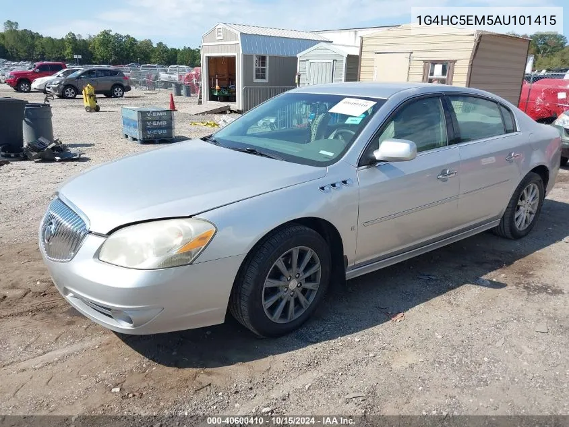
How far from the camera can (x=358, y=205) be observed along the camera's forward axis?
3.34m

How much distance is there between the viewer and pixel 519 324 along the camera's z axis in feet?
11.6

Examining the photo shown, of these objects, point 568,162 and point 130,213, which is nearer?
point 130,213

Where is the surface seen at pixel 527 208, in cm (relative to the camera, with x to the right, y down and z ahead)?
(269, -6, 514)

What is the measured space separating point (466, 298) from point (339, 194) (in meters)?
1.58

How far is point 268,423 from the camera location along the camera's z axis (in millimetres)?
2494

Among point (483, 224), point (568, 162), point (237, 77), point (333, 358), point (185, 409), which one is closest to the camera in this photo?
point (185, 409)

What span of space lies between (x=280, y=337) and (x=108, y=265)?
1286mm

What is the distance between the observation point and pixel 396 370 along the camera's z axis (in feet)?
9.66

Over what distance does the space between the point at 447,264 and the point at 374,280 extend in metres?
0.89

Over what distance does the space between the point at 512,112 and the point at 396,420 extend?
366cm

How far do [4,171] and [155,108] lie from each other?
429 centimetres

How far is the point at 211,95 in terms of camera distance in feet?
77.7

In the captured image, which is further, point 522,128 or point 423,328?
point 522,128

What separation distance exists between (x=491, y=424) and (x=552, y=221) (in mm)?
4331

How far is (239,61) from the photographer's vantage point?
1987cm

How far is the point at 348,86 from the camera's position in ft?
14.0

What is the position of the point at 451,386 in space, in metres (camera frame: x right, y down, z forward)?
(1.01, 1.05, 2.80)

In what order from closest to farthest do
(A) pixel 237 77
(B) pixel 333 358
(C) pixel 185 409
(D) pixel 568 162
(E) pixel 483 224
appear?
(C) pixel 185 409 → (B) pixel 333 358 → (E) pixel 483 224 → (D) pixel 568 162 → (A) pixel 237 77

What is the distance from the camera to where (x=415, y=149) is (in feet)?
11.0

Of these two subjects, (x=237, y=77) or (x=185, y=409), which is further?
(x=237, y=77)

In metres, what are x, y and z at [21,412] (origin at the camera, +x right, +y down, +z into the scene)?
(-1.42, 1.08, 2.51)

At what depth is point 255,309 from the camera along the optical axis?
117 inches
